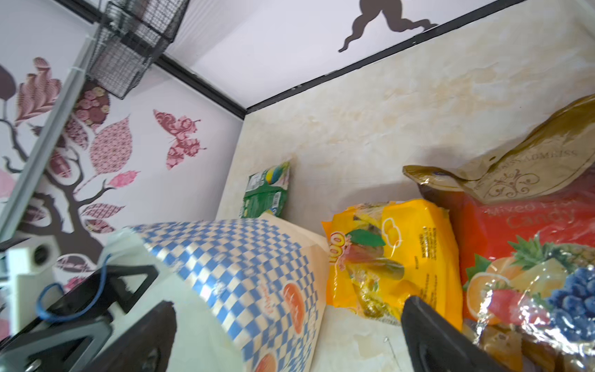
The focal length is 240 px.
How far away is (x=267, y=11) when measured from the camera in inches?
19.56

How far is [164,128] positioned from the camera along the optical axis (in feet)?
2.316

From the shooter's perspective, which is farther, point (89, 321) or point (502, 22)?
point (502, 22)

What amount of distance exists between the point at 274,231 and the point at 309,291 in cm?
9.0

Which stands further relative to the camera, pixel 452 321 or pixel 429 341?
pixel 452 321

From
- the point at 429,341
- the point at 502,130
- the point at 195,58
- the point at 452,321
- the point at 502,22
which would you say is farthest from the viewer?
the point at 195,58

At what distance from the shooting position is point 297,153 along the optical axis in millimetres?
577

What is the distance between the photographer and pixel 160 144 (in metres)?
0.701

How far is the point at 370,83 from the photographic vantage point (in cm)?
48.4

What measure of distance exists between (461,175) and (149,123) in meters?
0.766

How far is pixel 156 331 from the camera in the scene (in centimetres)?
8.2

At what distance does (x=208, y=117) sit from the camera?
2.638ft

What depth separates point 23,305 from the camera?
232 millimetres

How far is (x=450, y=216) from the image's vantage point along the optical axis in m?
0.278

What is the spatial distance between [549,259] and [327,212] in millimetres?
295

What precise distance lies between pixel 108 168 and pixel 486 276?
2.607 ft

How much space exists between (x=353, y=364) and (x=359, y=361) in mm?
11

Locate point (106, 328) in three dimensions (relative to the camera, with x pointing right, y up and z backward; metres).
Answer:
(-0.180, -0.125, -0.219)

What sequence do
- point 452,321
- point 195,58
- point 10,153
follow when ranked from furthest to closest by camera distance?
1. point 195,58
2. point 10,153
3. point 452,321

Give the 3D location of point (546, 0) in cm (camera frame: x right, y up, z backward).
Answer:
(33.3, 23.3, -32.0)

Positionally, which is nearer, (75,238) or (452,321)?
(452,321)

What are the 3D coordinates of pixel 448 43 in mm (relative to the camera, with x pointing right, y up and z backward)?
(252, 225, -396)

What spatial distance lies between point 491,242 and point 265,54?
0.598 metres
